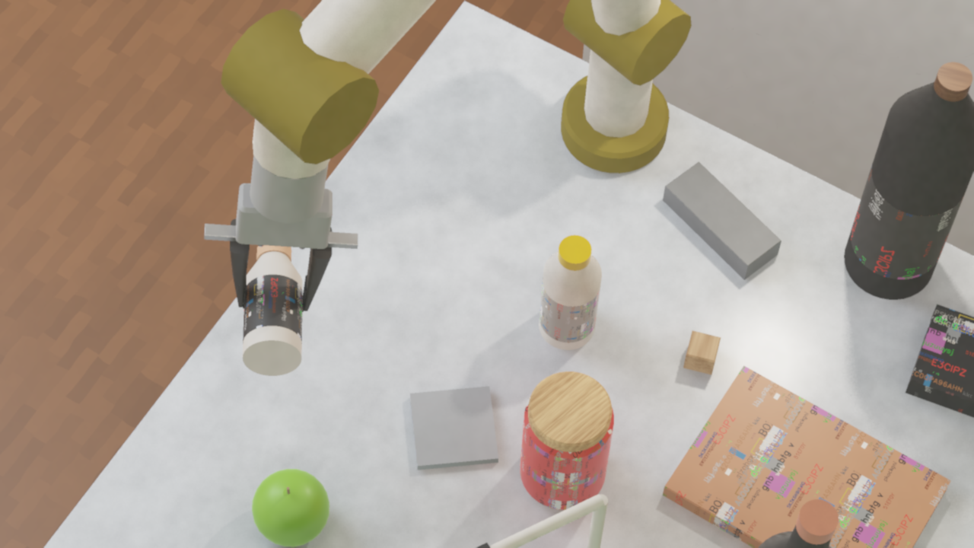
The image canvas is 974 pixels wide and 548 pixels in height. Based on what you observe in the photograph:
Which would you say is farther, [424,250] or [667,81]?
[667,81]

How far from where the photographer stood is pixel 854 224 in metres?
2.05

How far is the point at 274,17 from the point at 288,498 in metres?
0.48

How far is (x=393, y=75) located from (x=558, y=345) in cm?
100.7

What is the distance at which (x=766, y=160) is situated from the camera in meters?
2.16

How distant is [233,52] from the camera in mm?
1616

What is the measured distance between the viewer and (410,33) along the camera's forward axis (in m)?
3.00

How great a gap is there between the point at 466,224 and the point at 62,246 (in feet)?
2.91

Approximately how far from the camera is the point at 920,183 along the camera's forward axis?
1.90 m

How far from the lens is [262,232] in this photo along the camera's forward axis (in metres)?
1.74

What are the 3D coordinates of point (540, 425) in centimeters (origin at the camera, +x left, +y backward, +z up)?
(-4.6, -185.6, -13.1)

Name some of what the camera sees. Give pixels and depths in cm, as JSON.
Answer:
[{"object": "tile", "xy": [453, 428], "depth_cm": 199.3}, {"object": "book", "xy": [797, 464], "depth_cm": 197.0}]

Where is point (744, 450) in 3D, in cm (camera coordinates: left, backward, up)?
(-23.7, -197.7, -16.2)

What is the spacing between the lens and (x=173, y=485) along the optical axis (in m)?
1.97

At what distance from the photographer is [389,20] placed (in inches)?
63.53

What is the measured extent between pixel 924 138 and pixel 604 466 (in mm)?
403

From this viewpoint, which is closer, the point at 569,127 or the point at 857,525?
the point at 857,525

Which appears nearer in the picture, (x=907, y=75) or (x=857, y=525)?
(x=857, y=525)
